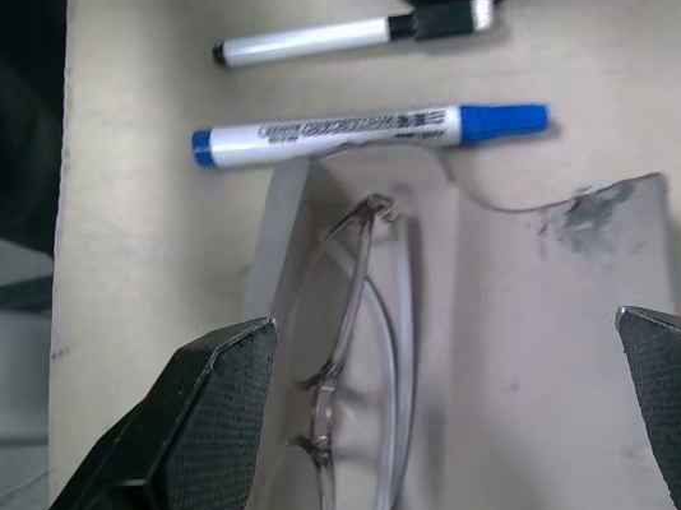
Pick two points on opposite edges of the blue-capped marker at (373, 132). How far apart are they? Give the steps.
Physical span ≈ 13.1 cm
Edges: (192, 150), (548, 115)
Apparent span = √((548 − 192)² + (150 − 115)²) = 358 px
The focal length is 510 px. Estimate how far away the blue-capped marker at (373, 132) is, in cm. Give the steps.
Depth = focal length × physical span / apparent span = 510 × 13.1 / 358 = 18.7 cm
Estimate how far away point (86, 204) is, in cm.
20.0
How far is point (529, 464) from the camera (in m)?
0.147
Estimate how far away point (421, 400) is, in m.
0.157
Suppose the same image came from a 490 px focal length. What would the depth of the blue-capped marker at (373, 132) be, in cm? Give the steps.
Depth = focal length × physical span / apparent span = 490 × 13.1 / 358 = 17.9 cm
